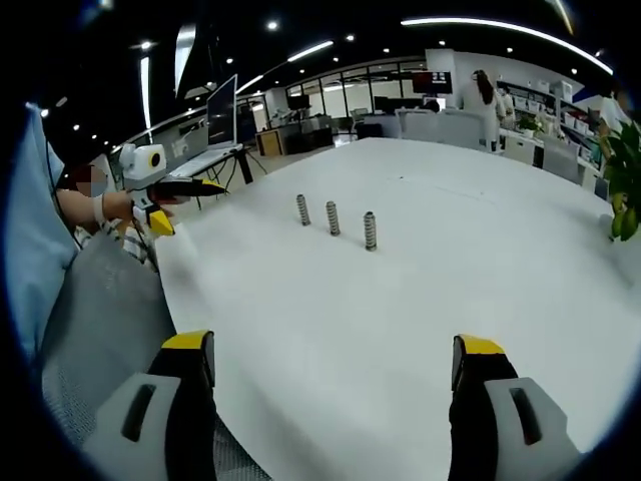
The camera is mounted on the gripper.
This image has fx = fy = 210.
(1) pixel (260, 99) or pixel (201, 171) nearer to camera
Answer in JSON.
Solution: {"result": "pixel (201, 171)"}
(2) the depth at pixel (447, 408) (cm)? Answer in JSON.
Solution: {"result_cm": 11.9}
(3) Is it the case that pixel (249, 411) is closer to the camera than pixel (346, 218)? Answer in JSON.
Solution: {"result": true}
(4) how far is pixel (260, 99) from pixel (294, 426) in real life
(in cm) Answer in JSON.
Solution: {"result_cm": 696.0}
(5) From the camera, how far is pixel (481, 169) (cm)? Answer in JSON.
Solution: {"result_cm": 54.7}
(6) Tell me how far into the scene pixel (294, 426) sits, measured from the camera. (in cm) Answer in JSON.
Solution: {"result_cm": 13.1}
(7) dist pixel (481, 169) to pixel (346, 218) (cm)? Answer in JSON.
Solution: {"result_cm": 54.0}
